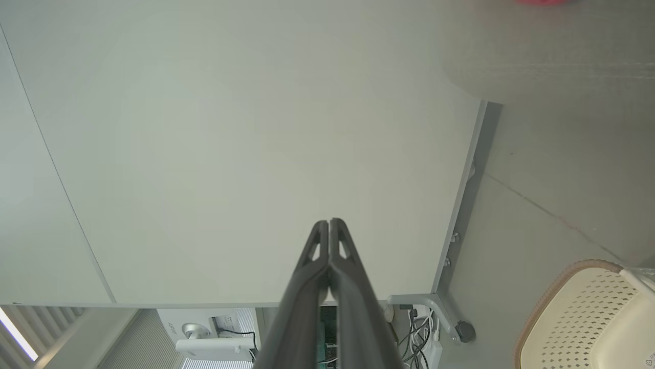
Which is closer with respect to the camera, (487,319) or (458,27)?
(458,27)

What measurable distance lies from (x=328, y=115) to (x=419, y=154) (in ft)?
0.937

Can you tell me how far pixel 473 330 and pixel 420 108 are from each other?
72.6 centimetres

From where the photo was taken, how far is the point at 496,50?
232 millimetres

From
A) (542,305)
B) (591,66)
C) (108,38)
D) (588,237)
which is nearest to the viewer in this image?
(591,66)

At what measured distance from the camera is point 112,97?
60.8 cm

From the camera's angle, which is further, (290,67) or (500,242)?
(500,242)

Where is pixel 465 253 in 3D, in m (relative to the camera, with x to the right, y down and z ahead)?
(0.481, 0.169, 0.871)

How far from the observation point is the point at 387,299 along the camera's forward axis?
3.143 feet

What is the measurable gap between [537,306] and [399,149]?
0.472 meters

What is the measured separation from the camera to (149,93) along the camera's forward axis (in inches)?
24.17

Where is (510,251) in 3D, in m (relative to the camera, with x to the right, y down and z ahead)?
(0.492, 0.125, 0.665)

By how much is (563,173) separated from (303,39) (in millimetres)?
650

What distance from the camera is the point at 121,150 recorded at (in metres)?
0.665

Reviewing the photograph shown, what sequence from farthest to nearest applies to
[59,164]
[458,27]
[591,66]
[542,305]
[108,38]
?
[59,164], [108,38], [542,305], [458,27], [591,66]

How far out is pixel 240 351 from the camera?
51.75 inches

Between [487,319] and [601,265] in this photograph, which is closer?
[601,265]

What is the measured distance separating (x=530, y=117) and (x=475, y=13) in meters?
0.491

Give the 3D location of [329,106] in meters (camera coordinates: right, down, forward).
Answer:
(0.005, -0.259, 0.655)

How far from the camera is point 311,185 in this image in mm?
744

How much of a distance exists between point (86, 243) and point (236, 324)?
849 mm

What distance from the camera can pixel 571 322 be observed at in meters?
0.401

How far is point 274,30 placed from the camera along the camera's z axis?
0.577 metres
